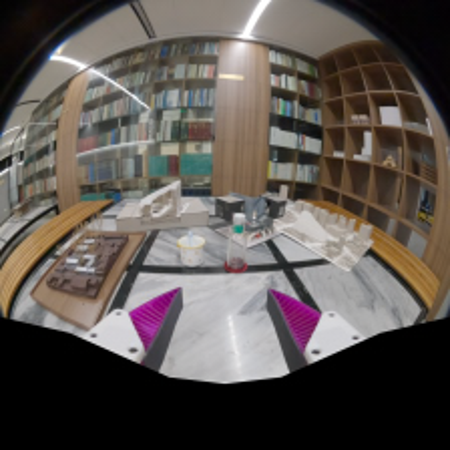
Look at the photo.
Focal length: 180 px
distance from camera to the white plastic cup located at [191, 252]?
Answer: The estimated depth of the white plastic cup located at [191, 252] from the camera is 610 mm.
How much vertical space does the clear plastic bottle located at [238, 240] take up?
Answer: As it sits, the clear plastic bottle located at [238, 240] is 202 mm tall.
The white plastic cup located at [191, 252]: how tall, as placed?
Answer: The white plastic cup located at [191, 252] rises 93 mm from the table.
